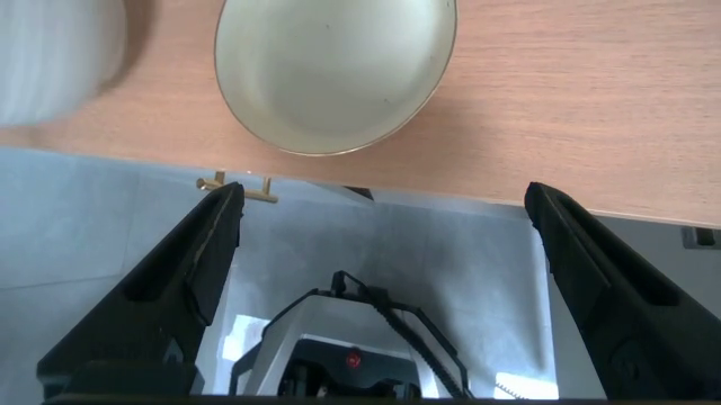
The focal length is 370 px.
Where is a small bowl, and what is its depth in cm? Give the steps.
Position in the image: (336, 68)
Endpoints: (216, 78), (441, 78)
Apparent size = 441 - 216 = 225 px
Real size ≈ 13.8 cm
Depth = focal length · real size / apparent size = 370 · 13.8 / 225 = 22.7 cm
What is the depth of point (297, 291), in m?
1.02
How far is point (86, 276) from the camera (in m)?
0.59
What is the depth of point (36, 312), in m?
0.54
